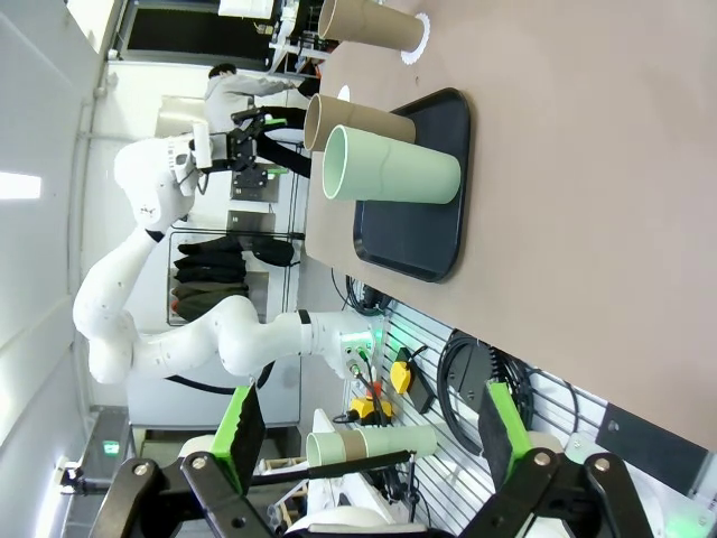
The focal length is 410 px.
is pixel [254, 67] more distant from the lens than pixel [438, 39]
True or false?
True.

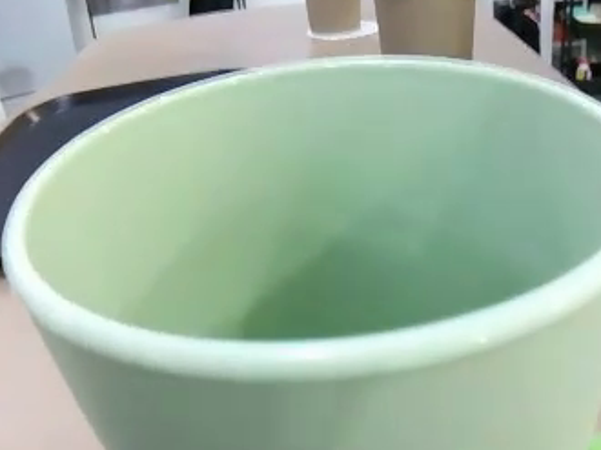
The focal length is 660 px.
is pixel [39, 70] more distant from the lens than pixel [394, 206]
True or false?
True.

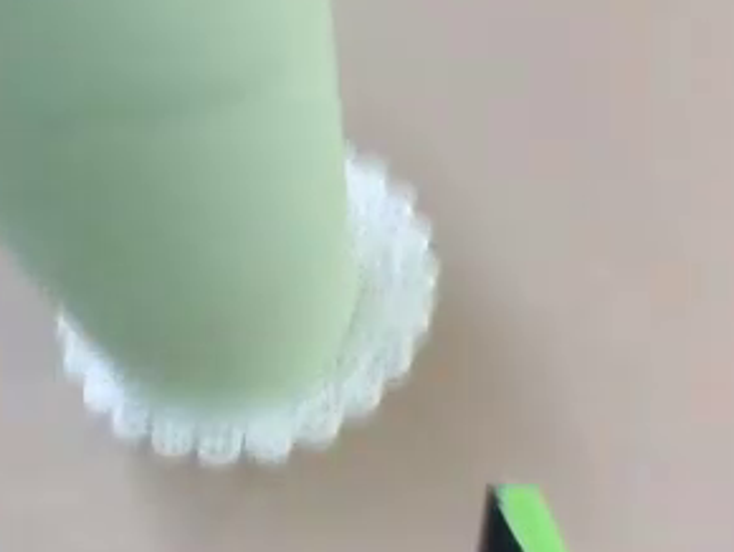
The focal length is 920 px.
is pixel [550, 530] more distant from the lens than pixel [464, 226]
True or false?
False.

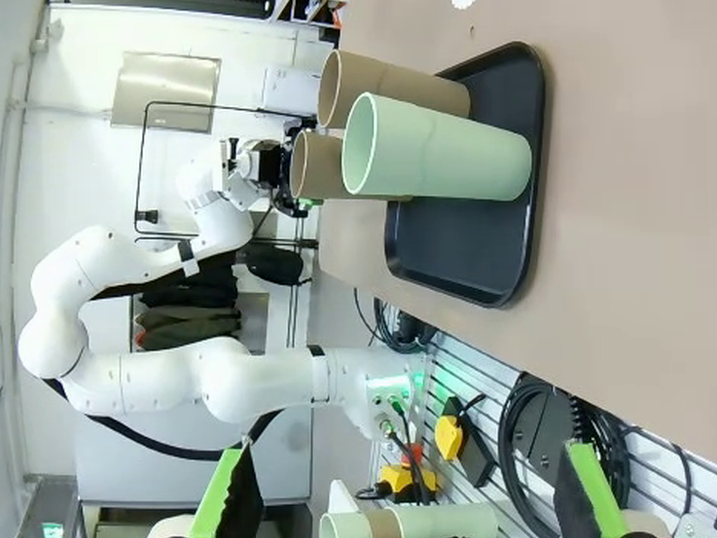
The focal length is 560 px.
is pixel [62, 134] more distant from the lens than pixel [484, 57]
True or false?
True.

